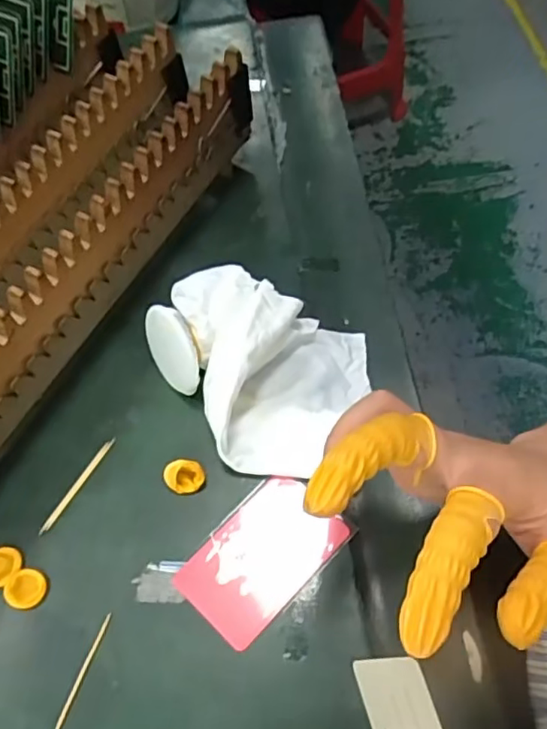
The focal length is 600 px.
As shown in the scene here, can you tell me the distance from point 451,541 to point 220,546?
0.158 m

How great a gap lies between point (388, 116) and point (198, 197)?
1259mm

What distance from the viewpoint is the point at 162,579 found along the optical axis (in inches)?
12.30

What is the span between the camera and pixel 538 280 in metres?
1.327

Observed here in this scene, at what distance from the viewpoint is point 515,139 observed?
1.517 m

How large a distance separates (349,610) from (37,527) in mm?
176

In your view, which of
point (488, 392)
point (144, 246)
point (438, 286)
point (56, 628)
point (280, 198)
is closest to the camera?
point (56, 628)

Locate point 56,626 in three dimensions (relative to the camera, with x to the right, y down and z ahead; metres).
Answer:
(-0.112, 0.136, 0.302)

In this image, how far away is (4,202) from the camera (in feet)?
1.168

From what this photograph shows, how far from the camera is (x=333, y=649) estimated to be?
28.9cm

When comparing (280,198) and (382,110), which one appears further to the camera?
(382,110)

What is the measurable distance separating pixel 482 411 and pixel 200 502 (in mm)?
950

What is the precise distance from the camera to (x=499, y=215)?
140.9 cm

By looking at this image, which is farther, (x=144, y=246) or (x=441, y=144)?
(x=441, y=144)

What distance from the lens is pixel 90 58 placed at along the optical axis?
436 mm

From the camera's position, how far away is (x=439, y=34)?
164.3 centimetres

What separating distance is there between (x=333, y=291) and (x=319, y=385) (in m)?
0.081

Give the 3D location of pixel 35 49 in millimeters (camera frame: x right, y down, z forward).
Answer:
(-148, -194, 399)

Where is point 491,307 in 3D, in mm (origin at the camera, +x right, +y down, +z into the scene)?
(474, -122, 1293)

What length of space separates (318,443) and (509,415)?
36.68 inches

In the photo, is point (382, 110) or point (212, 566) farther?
point (382, 110)

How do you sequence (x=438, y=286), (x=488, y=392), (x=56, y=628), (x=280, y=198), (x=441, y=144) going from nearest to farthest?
(x=56, y=628) → (x=280, y=198) → (x=488, y=392) → (x=438, y=286) → (x=441, y=144)

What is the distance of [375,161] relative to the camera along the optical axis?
1.493 m
